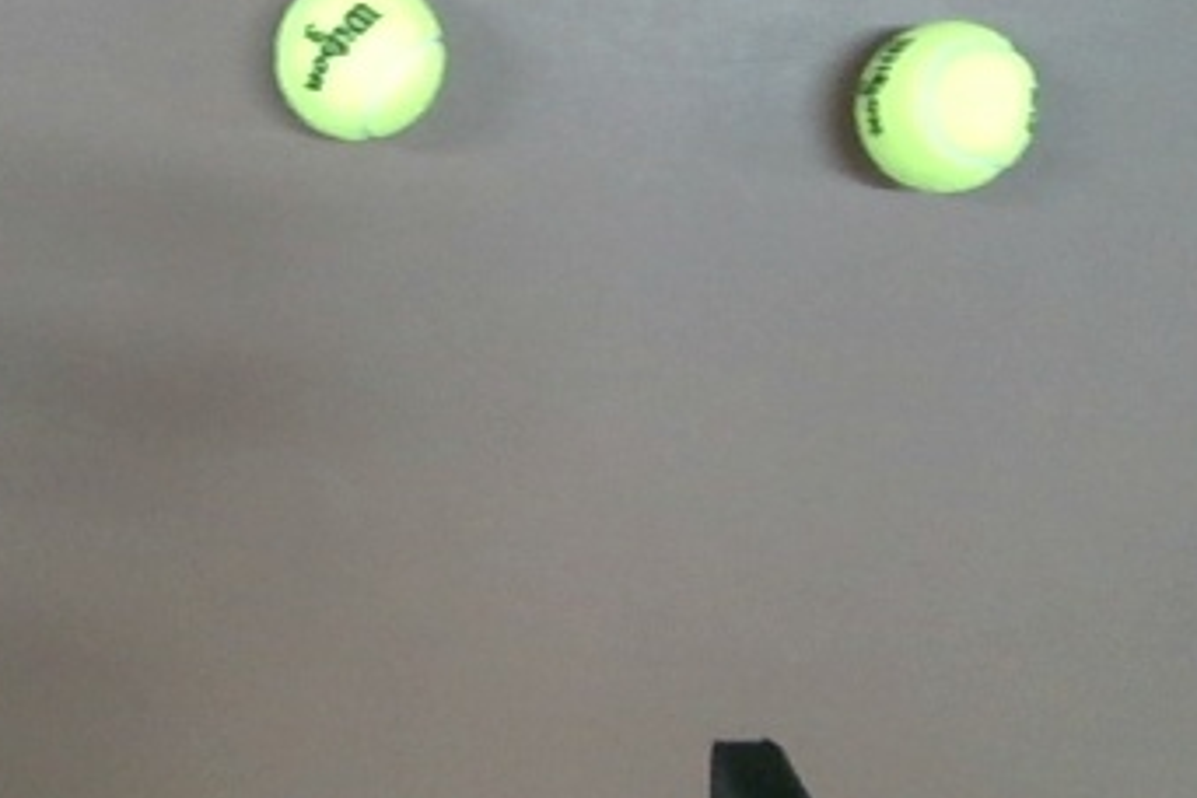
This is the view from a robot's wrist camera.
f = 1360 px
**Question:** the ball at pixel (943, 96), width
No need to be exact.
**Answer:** 3 in wide.

